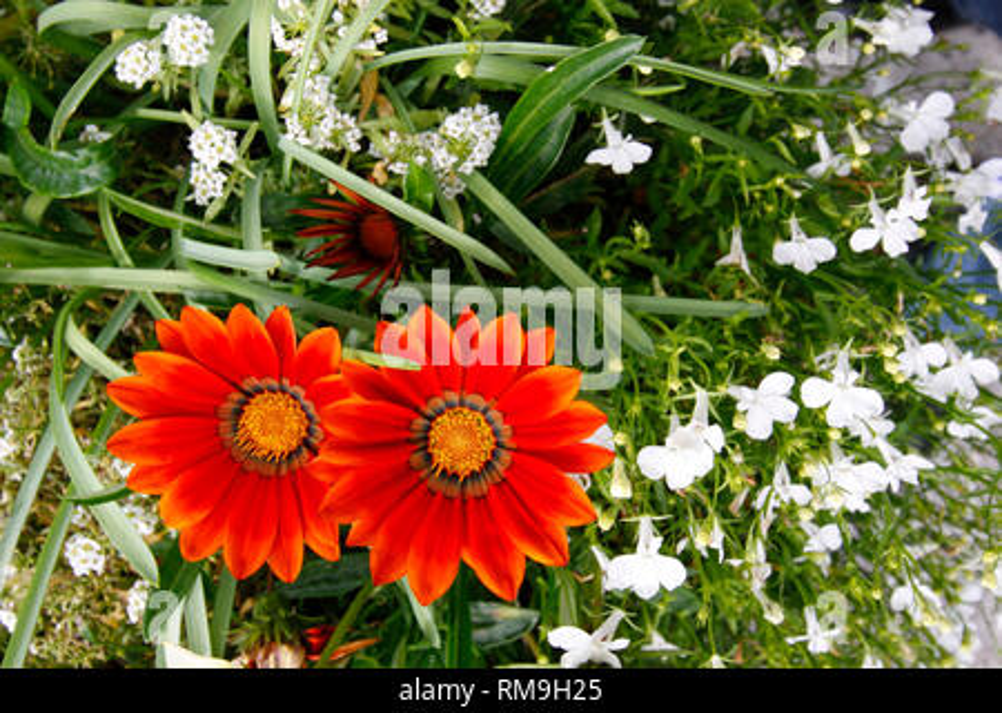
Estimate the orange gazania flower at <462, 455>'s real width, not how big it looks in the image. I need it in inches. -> 3.0 inches
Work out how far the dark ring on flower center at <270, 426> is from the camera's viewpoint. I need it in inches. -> 11.2 inches
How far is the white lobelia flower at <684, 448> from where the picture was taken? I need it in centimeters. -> 28.5 centimeters
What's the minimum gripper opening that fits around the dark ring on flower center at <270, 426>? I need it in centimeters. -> 2.8 centimeters
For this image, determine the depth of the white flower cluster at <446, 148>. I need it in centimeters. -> 29.9 centimeters
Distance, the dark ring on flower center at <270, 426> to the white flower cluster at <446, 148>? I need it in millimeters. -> 91 millimeters
